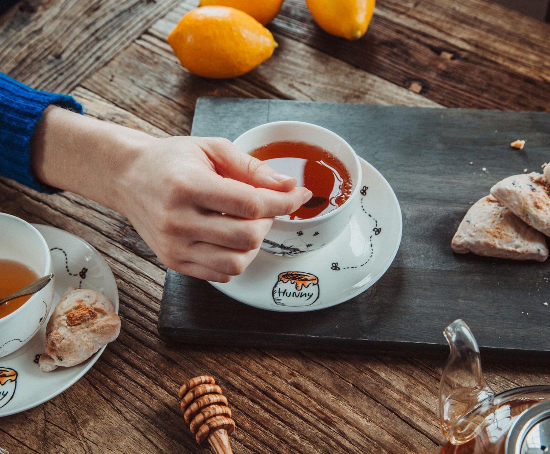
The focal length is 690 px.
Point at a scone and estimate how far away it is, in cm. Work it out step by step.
Position in the image: (78, 328)
Endpoints: (42, 370), (105, 297)
Apparent size = sqrt((105 - 42)**2 + (370 - 297)**2) = 96 px
Actual size ~ 6.1 cm
Distance from the camera = focal length * actual size / apparent size = 690 * 6.1 / 96 = 43.8 cm
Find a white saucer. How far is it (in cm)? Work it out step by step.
Position in the image: (329, 260)
Endpoints: (250, 305), (400, 214)
Apparent size = sqrt((400 - 250)**2 + (305 - 214)**2) = 175 px
Actual size ~ 11.9 cm
Distance from the camera = focal length * actual size / apparent size = 690 * 11.9 / 175 = 46.9 cm
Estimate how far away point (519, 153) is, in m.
0.545
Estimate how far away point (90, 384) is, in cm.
44.5
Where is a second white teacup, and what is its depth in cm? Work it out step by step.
Position in the image: (317, 225)
Endpoints: (297, 122), (314, 250)
Apparent size = sqrt((314 - 297)**2 + (250 - 122)**2) = 129 px
Actual size ~ 8.6 cm
Distance from the camera = focal length * actual size / apparent size = 690 * 8.6 / 129 = 46.0 cm
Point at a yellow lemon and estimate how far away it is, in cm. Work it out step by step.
Position in the image: (220, 42)
Endpoints: (167, 38), (276, 46)
Apparent size = sqrt((276 - 167)**2 + (46 - 38)**2) = 109 px
Actual size ~ 9.1 cm
Distance from the camera = focal length * actual size / apparent size = 690 * 9.1 / 109 = 57.6 cm
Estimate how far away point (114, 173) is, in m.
0.452
